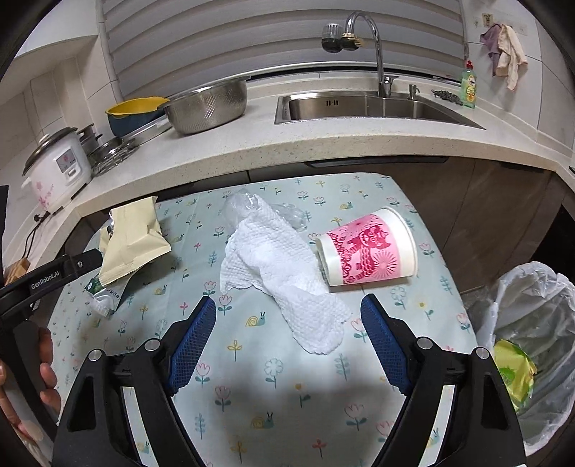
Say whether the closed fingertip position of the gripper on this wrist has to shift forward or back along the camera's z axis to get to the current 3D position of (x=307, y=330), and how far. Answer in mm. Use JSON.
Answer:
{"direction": "forward", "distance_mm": 48}

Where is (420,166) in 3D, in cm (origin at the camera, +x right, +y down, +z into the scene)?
(26.3, -14.9, 37.2)

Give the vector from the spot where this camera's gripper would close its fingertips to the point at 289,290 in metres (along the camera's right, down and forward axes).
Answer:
(-0.001, 0.007, 0.066)

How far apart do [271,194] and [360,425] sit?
12.85 inches

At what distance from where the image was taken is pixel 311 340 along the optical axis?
0.17m

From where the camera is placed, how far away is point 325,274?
229mm

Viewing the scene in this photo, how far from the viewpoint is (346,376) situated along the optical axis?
0.499 ft

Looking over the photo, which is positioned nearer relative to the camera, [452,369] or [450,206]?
[452,369]

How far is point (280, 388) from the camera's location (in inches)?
6.04

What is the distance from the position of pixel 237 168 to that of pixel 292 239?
208 millimetres

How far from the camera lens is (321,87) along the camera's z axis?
0.71 metres

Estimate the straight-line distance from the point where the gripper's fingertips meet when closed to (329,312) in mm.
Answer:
67

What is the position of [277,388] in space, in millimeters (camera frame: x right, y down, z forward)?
(-9, 120, 153)

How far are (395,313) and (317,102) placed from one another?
30.22 inches

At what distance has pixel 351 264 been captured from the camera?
0.606ft

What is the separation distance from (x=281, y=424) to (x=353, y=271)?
5.65 inches

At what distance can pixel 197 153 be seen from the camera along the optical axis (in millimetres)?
373

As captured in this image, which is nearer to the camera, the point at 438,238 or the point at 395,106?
the point at 438,238

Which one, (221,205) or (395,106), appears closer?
(221,205)

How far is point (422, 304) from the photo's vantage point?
0.18 m

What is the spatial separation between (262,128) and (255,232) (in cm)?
28.8

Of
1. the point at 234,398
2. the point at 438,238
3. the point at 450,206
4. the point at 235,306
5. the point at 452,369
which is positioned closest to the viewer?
the point at 452,369

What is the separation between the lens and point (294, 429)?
0.13 meters

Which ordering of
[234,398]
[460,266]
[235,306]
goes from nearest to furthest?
1. [234,398]
2. [235,306]
3. [460,266]

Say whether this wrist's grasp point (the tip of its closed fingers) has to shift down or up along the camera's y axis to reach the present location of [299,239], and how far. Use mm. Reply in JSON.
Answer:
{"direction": "up", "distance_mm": 39}

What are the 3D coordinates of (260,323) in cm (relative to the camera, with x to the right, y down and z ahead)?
(-2.7, 7.7, 19.9)

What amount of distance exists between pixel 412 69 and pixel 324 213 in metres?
0.95
